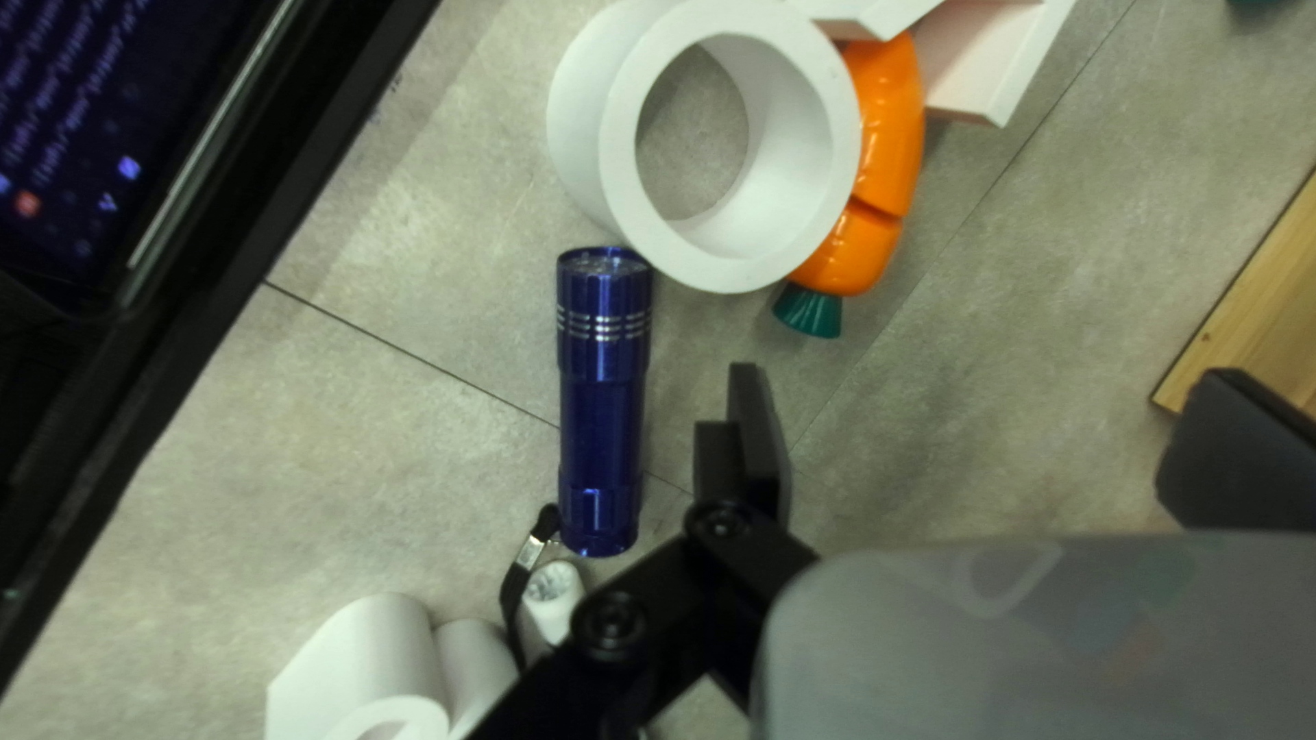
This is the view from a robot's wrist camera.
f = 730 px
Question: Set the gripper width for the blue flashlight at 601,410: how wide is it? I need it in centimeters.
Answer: around 2.2 cm

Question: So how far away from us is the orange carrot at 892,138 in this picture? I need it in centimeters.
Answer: around 18.6 cm

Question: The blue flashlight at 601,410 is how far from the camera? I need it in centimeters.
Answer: around 19.5 cm

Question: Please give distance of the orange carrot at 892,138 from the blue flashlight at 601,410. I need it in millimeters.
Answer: around 102 mm

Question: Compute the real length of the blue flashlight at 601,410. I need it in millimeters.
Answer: around 90 mm

